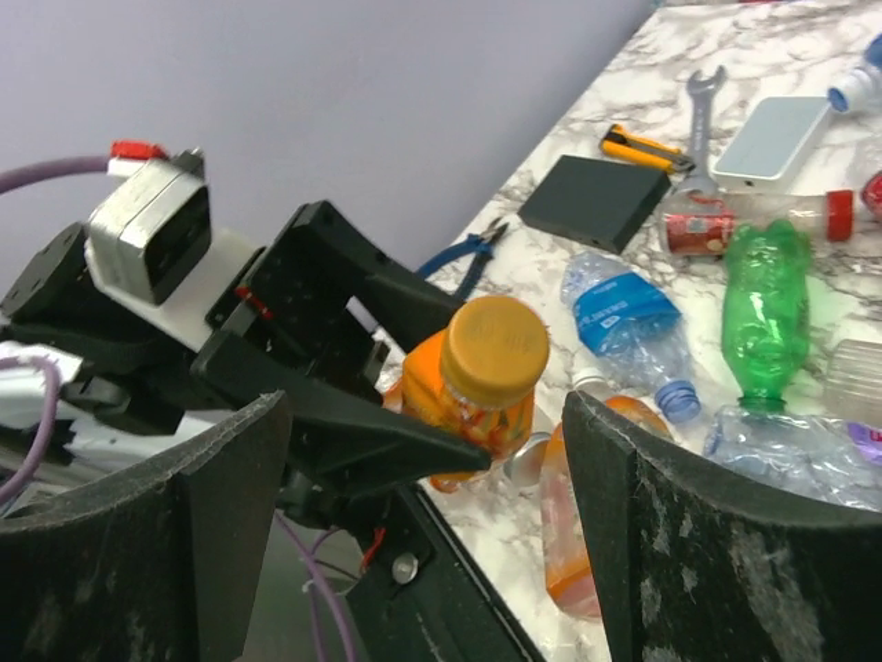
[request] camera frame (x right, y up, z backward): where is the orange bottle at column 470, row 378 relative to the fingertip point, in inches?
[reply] 0.6, 0.2, -1.8
